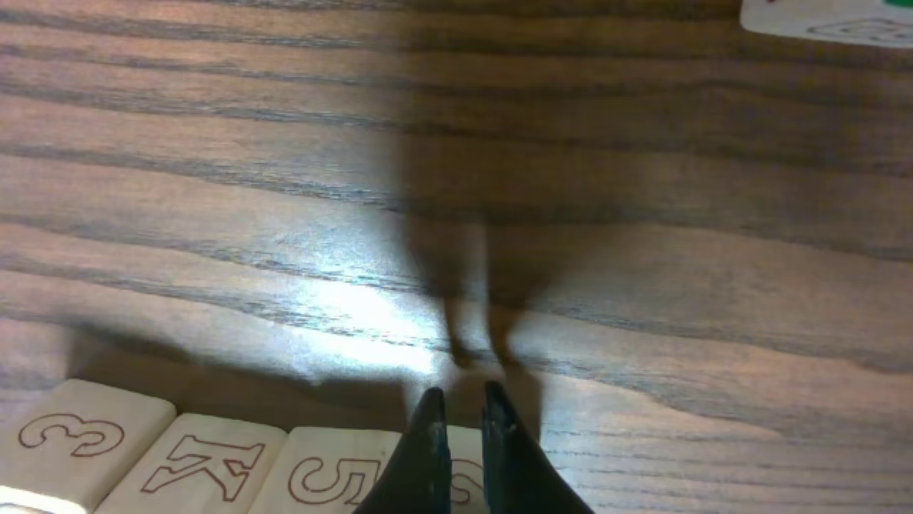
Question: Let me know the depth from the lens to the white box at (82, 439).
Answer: By my estimate, the white box at (82, 439) is 103 mm from the camera.

